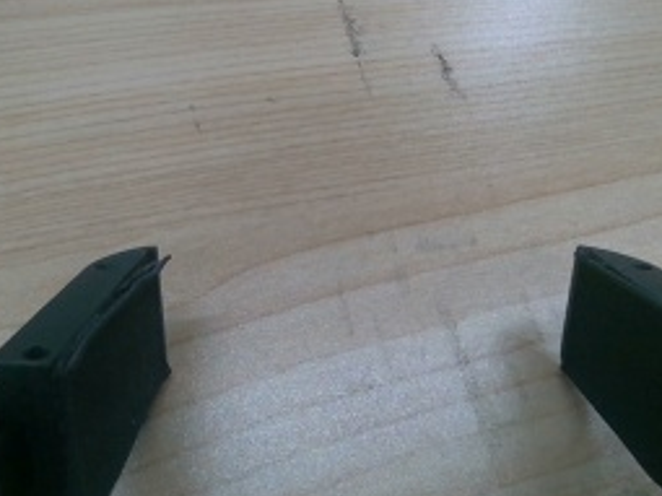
> Looking at this photo, what's the depth of the surface at column 258, row 209?
About 121 mm.
> Looking at this photo, what's the depth of the surface at column 76, row 266?
About 112 mm.
> Looking at this photo, what's the depth of the surface at column 125, row 9?
About 151 mm.
